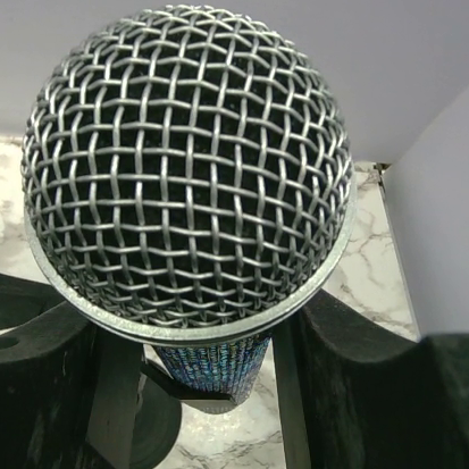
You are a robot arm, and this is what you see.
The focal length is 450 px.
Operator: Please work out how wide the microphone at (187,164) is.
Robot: 6.0 cm.
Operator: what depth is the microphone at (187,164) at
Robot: 6.8 cm.
